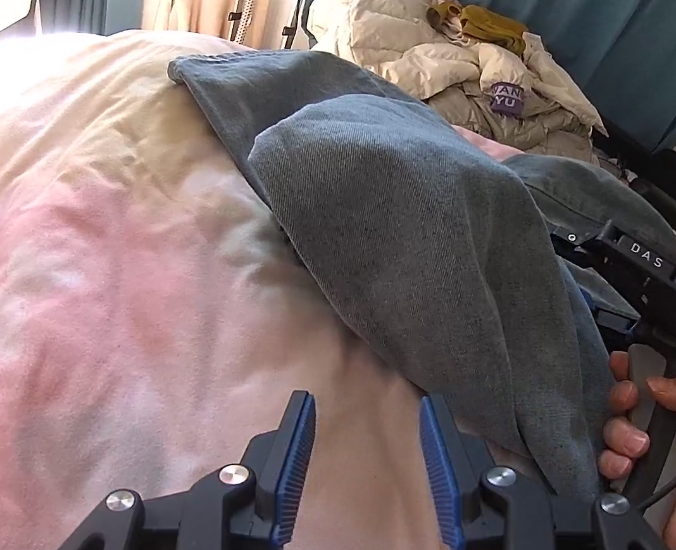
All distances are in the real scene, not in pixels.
How far do you reckon the point at (99, 332) is from the point at (238, 451)?
Answer: about 8.9 centimeters
depth from camera for the point at (99, 332)
Answer: about 16.3 centimeters
what is distance of the point at (239, 381) to the camera
Answer: about 18.6 centimeters
Find the distance between the point at (142, 454) and the point at (239, 381).
Answer: about 6.2 centimeters
How much distance separates the camera from the point at (280, 26)?
Answer: about 98.7 centimeters
Between the point at (531, 242) and the point at (142, 454), which is further from where the shot was taken?
Answer: the point at (531, 242)
